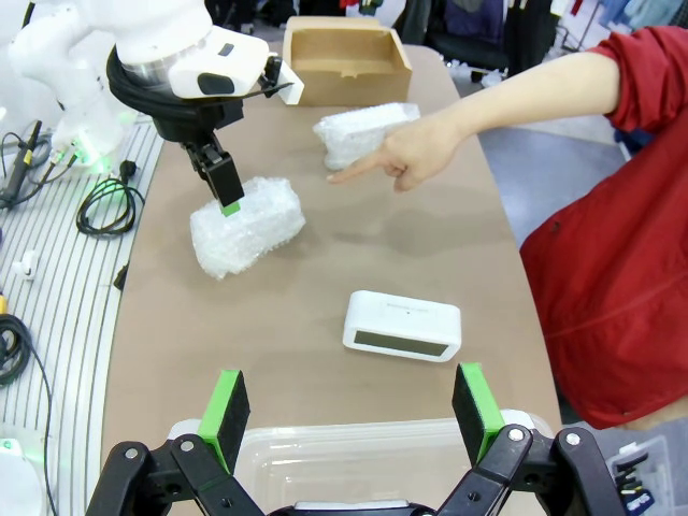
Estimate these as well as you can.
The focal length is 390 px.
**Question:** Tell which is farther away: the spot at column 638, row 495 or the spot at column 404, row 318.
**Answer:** spot at column 638, row 495

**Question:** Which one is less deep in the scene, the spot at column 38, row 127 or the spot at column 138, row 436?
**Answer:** spot at column 138, row 436

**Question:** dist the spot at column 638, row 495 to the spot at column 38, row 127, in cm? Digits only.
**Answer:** 250

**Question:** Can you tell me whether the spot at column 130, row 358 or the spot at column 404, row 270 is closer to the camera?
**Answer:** spot at column 130, row 358

